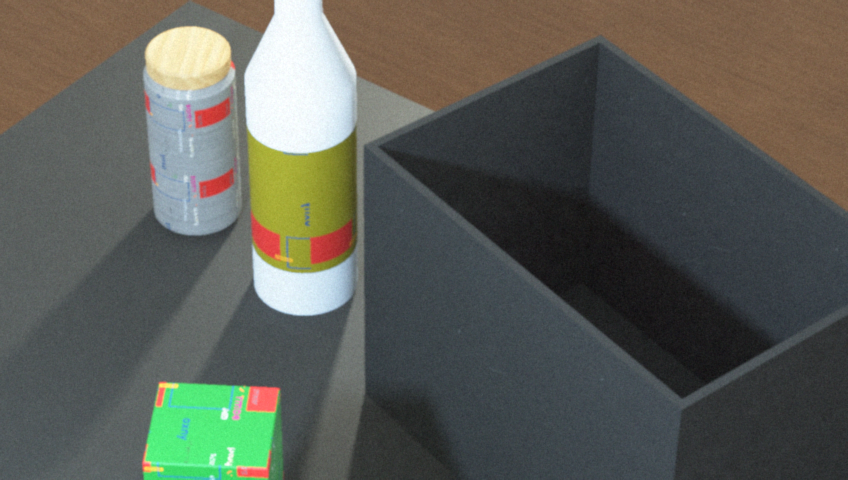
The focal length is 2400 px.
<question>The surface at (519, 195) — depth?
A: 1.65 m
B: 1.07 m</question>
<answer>A</answer>
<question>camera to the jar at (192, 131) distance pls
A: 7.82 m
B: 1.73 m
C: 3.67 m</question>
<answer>B</answer>
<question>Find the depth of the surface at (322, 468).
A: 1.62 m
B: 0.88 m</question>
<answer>A</answer>
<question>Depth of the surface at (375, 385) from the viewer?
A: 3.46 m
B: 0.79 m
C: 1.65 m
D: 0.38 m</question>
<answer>C</answer>
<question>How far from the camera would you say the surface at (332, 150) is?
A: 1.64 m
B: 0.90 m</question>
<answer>A</answer>
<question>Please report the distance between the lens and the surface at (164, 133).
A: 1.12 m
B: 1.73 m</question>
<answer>B</answer>
